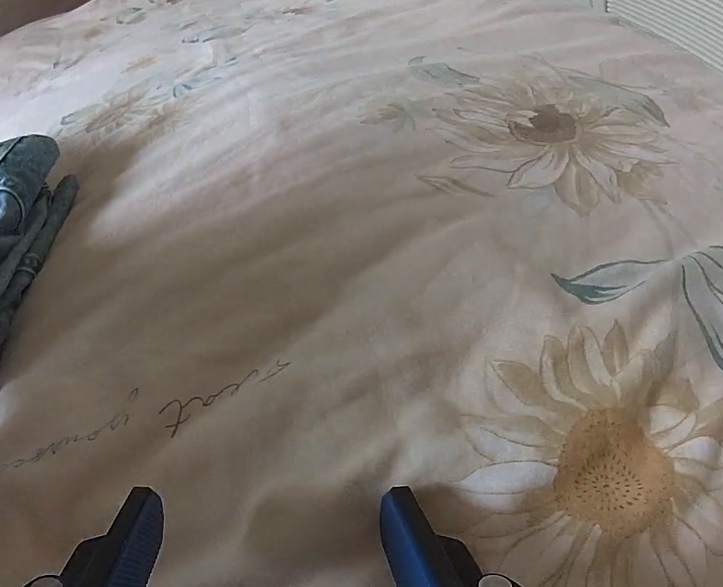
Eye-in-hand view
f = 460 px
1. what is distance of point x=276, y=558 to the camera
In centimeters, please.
It's 11.2 centimeters away.
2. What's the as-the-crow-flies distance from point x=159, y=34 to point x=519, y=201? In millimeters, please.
Best guess: 734 millimeters.
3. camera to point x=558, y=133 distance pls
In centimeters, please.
22.7 centimeters, roughly.
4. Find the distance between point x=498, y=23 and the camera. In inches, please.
Roughly 14.1 inches from the viewpoint.
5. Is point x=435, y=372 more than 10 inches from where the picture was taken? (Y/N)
N
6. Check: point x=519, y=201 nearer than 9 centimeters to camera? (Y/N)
N
